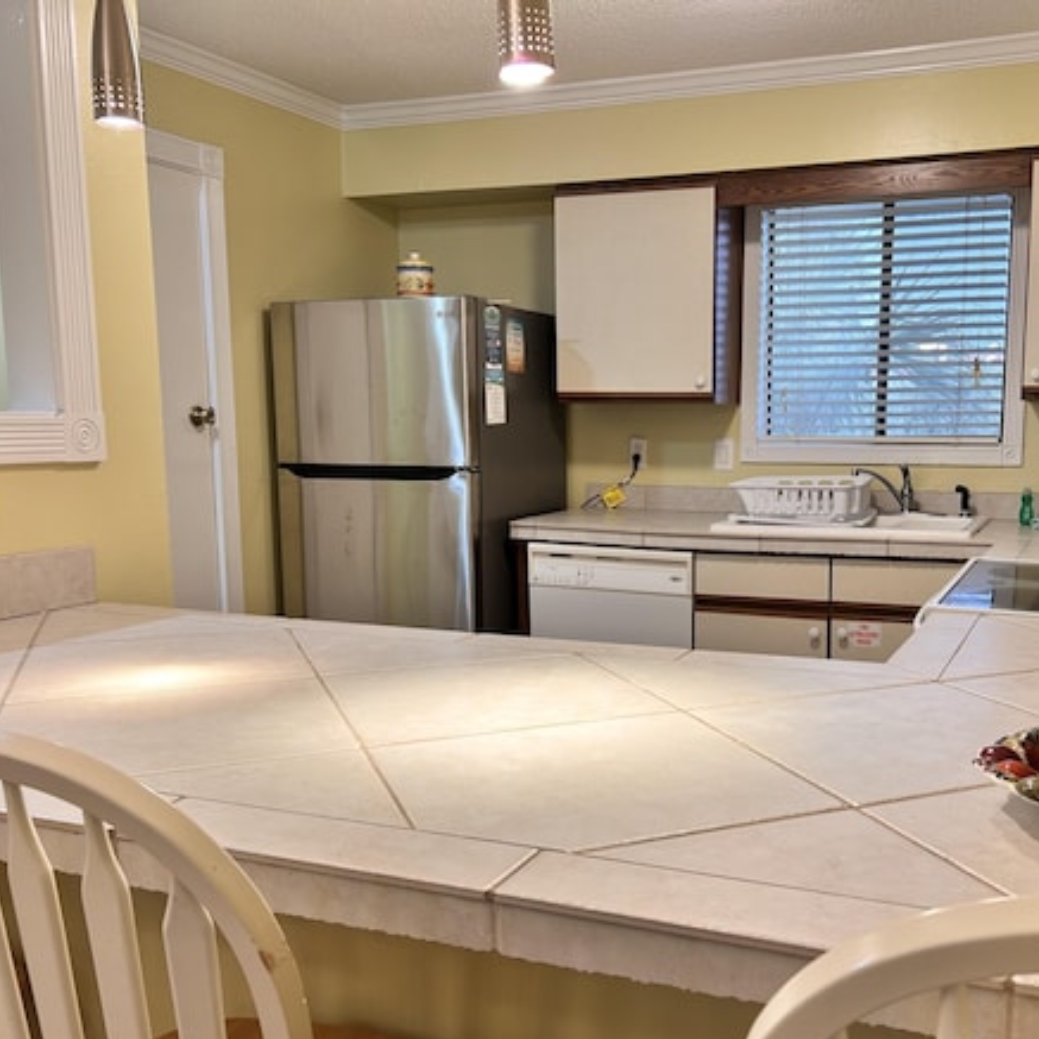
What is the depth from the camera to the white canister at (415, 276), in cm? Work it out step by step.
Opposite edges: (413, 250), (413, 296)
True span parallel to the image plane ≈ 15.3 cm
Span in the image = 296 - 250 = 46 px
Focal length ≈ 1120 px
Distance = focal length · true span / span in the image = 1120 · 15.3 / 46 = 372.5 cm
